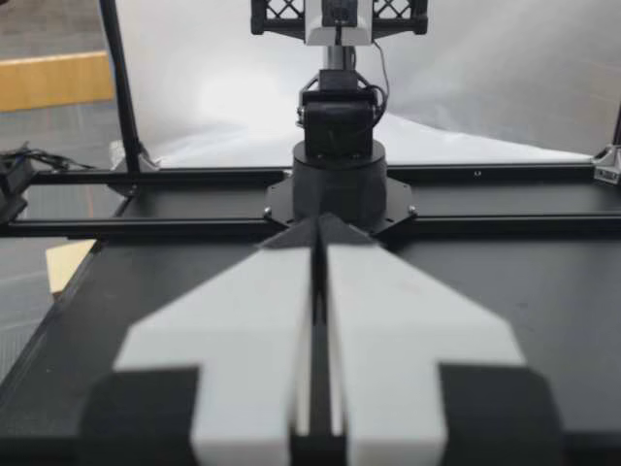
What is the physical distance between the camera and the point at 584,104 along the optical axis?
3.428ft

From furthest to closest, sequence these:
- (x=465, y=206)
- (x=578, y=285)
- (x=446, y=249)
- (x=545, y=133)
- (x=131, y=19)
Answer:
(x=545, y=133) → (x=131, y=19) → (x=465, y=206) → (x=446, y=249) → (x=578, y=285)

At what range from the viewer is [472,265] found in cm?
69.3

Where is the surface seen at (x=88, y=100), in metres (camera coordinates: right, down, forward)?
(-1.034, -0.669, 2.914)

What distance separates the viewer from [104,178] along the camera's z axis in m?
0.906

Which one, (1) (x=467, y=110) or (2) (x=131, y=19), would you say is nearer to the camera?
(2) (x=131, y=19)

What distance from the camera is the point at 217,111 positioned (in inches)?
42.04

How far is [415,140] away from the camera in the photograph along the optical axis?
1.090m

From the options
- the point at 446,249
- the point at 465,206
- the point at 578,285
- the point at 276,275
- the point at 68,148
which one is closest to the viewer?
the point at 276,275

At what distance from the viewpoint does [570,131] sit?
3.513ft

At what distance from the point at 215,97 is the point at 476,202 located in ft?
1.586

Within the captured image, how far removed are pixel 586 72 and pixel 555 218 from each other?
0.405 m

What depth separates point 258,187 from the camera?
92.0 cm

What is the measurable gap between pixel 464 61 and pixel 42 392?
2.829 ft

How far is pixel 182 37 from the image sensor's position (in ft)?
3.250

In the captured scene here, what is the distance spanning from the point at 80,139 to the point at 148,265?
202.5cm

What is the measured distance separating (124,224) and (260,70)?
0.418m

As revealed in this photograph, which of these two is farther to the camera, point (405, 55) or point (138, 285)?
point (405, 55)

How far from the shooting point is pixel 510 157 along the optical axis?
3.329 ft

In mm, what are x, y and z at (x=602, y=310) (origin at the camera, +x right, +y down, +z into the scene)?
(291, 67, 610)

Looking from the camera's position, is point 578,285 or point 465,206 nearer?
point 578,285

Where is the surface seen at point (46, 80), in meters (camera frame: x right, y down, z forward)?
(-1.197, -0.741, 2.821)

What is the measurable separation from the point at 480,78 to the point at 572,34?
0.159m
